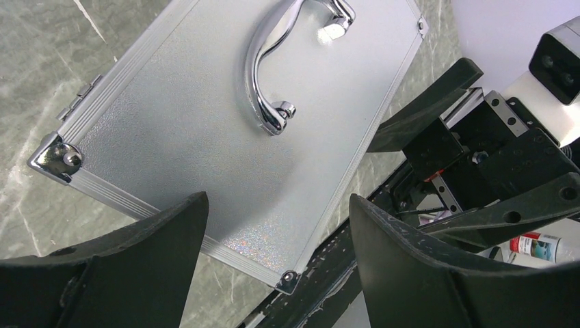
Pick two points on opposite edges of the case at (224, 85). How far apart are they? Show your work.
Actual span ≈ 15.7 cm
Edges: (136, 40), (362, 155)
Apparent span = √((362 − 136)² + (155 − 40)²) = 254 px
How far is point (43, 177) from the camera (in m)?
0.24
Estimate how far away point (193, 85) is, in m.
0.14
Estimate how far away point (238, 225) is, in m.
0.17
